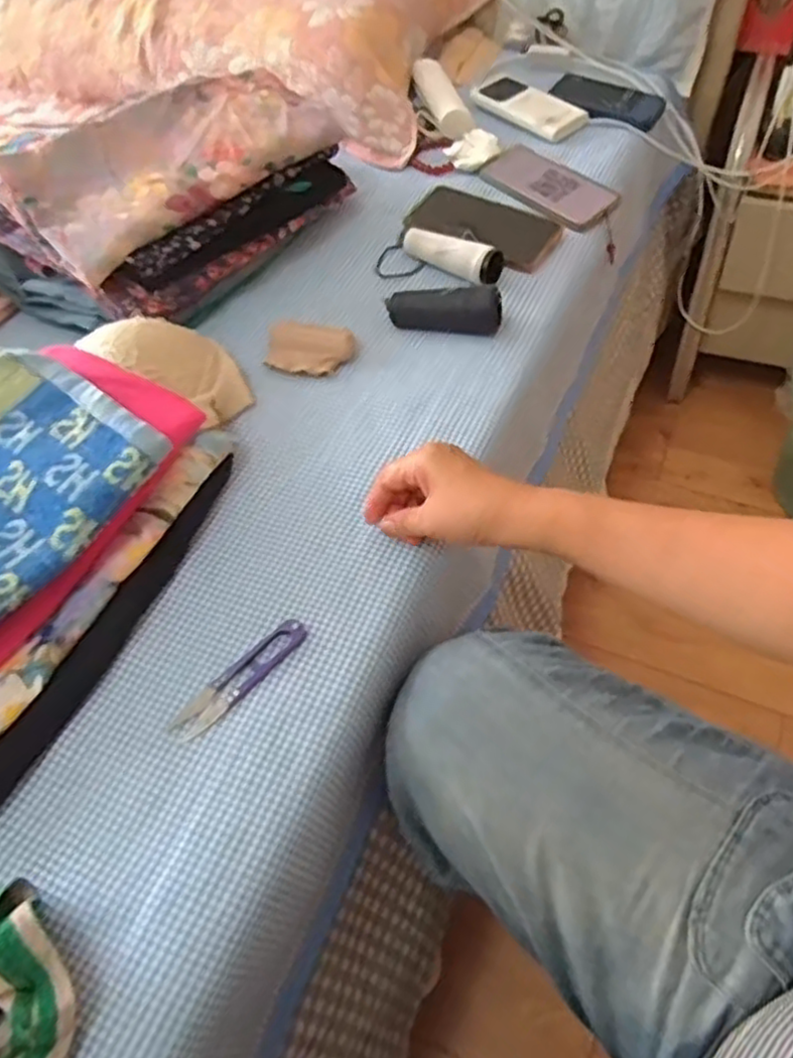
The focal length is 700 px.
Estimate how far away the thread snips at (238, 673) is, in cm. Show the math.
Edges: (177, 736), (300, 622)
Actual size ≈ 11.2 cm
Apparent size = √((300 - 177)² + (736 - 622)²) = 168 px
Distance from the camera = focal length × actual size / apparent size = 700 × 11.2 / 168 = 46.7 cm
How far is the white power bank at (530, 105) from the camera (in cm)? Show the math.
Edges: (479, 85), (576, 131)
Actual size ≈ 13.7 cm
Apparent size = √((576 - 479)² + (131 - 85)²) = 107 px
Distance from the camera = focal length × actual size / apparent size = 700 × 13.7 / 107 = 89.6 cm
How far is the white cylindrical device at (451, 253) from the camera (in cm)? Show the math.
Edges: (401, 240), (502, 272)
Actual size ≈ 10.9 cm
Apparent size = √((502 - 401)² + (272 - 240)²) = 106 px
Distance from the camera = focal length × actual size / apparent size = 700 × 10.9 / 106 = 72.0 cm
